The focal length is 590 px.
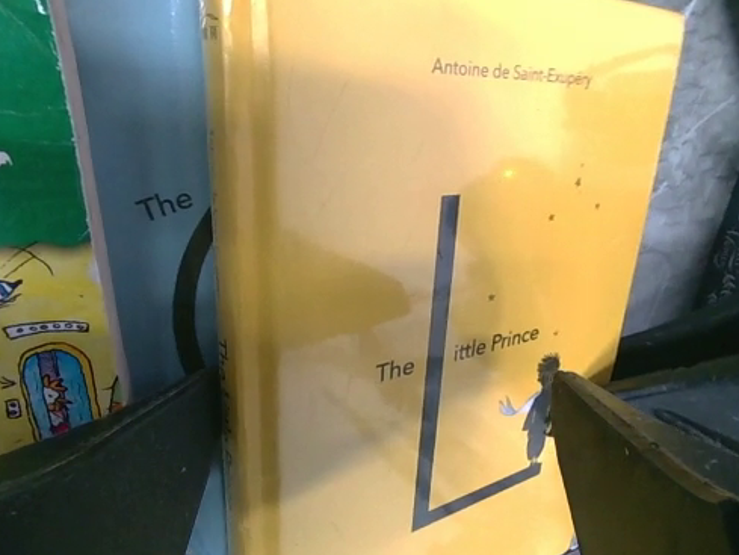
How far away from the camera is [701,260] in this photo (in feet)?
0.934

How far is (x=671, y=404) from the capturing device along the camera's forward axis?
195mm

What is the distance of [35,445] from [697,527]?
0.098 meters

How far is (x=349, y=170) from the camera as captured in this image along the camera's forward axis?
13.3cm

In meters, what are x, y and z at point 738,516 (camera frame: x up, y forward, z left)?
(-0.027, 0.062, -0.041)

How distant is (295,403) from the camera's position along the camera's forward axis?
14.3 cm

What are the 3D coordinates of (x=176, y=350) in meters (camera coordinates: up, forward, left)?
(-0.018, 0.145, 0.047)

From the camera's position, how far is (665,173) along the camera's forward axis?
9.77 inches

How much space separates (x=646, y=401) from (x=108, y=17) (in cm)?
19.0

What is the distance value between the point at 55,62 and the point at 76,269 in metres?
0.040

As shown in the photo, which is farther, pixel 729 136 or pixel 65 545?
pixel 729 136

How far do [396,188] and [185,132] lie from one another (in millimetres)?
48

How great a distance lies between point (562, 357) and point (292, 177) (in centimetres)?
11.8

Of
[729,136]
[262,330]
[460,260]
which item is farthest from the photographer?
[729,136]

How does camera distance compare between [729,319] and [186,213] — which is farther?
[729,319]

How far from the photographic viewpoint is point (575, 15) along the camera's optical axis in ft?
0.515

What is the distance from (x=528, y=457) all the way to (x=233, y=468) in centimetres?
10.8

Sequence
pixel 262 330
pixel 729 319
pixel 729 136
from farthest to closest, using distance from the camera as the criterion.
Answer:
pixel 729 136, pixel 729 319, pixel 262 330

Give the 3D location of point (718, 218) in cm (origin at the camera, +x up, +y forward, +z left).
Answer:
(2.9, 28.2, -17.2)

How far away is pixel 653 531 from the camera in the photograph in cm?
8.3

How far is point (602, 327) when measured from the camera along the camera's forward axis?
204 mm

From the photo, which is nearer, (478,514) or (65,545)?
(65,545)

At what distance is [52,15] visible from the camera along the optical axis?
0.369 feet
